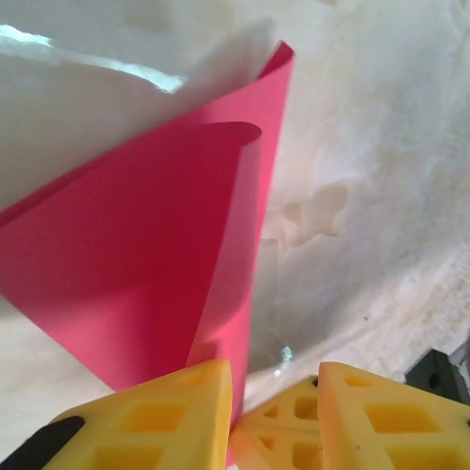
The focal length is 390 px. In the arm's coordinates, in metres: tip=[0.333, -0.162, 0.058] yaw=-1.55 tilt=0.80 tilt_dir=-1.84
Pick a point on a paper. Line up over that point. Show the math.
Paper: at (127, 258)
Where the gripper would land: (187, 297)
Offset right in the picture: about -0.012 m
Offset up in the picture: about 0.019 m
Picture right, in the arm's axes = (cos(yaw), sin(yaw)) = (cos(-1.55), sin(-1.55)) = (0.021, -1.000)
Picture up, in the arm's axes = (-sin(yaw), cos(yaw)) = (1.000, 0.021)
Move = offset right * picture right + offset up * picture up = -0.012 * (0.021, -1.000) + 0.019 * (1.000, 0.021) = (0.019, 0.012) m
New position = tip + move = (0.333, -0.162) + (0.019, 0.012) = (0.352, -0.150) m
Length of the move = sqrt(0.019^2 + 0.012^2) = 0.022 m
Lined up to begin with (within 0.02 m)? 0.022 >= 0.02, so no
